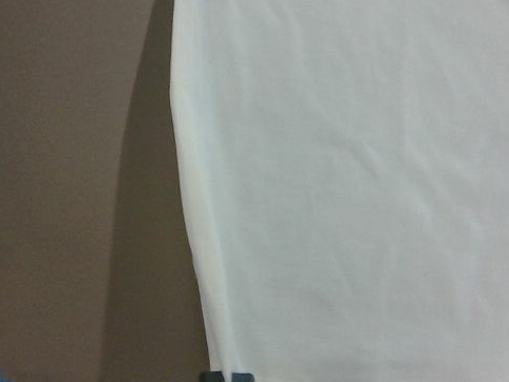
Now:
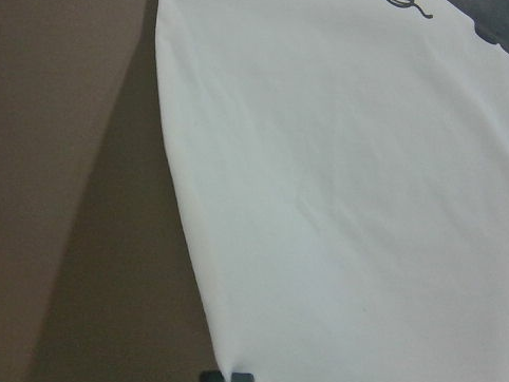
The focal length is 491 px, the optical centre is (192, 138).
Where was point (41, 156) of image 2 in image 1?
[45, 82]
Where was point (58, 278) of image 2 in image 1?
[71, 235]
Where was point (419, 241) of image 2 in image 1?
[506, 191]
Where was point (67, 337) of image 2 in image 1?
[84, 309]
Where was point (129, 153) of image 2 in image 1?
[156, 80]
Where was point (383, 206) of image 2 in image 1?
[464, 149]
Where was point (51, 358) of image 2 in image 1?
[64, 336]
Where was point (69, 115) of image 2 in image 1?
[79, 30]
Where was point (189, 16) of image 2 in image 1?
out of view
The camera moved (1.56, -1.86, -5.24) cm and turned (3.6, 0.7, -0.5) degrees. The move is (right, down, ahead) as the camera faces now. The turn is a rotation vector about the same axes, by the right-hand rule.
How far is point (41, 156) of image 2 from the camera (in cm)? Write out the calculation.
In image 1: (45, 82)
Lens distortion: small
With the camera's turn undone = (45, 82) rotated by (-3.6, -0.7, 0.5) degrees = (40, 112)
Shift in y = 112 - 156 = -44 px
Pixels from centre = 112 - 138 = -26 px
Depth = (focal length * move down - pixels from centre * move ahead) / shift = (491 * (-1.86) - (-26) * (-5.24)) / (-44) = (-913.26 - 136.24) / (-44) = -1049.5 / (-44) = 23.9 cm
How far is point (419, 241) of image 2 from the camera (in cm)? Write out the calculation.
In image 1: (506, 191)
Lens distortion: small
With the camera's turn undone = (506, 191) rotated by (-3.6, -0.7, 0.5) degrees = (500, 225)
Shift in x = 500 - 419 = 81 px
Pixels from centre = 500 - 192 = 308 px
Depth = (focal length * move right - pixels from centre * move ahead) / shift = (491 * 1.56 - 308 * (-5.24)) / 81 = (765.96 - (-1613.92)) / 81 = 2379.88 / 81 = 29.4 cm
